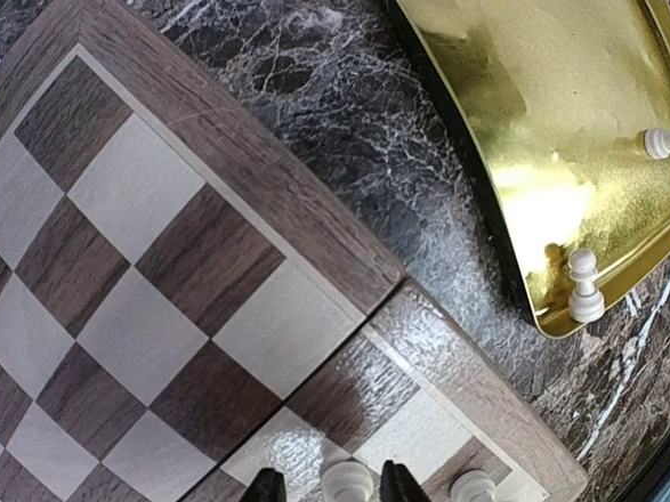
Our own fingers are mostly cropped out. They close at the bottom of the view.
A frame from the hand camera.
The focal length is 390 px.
Operator: Is the gripper pointing at the pawn at pixel (x=587, y=302) tightly enough, meaning within 0.046 m?
Robot: Nope.
Operator: From the camera, how far is the pawn at pixel (x=587, y=302)? Reply in plain English.
Robot: It's about 0.129 m away.
Operator: From the hand camera, give the gold tray at pixel (x=548, y=88)'s vertical offset from the gripper centerline. Reply in plain English.
Robot: 0.104 m up.
Operator: side-to-side offset of the gold tray at pixel (x=548, y=88) from fingertips
Reply in plain English.
Robot: 0.088 m right to line up with the gold tray at pixel (x=548, y=88).
Operator: Give the along-axis distance from the fingertip plane to the gold tray at pixel (x=548, y=88). Reply in plain English.
Robot: Around 0.087 m to go.
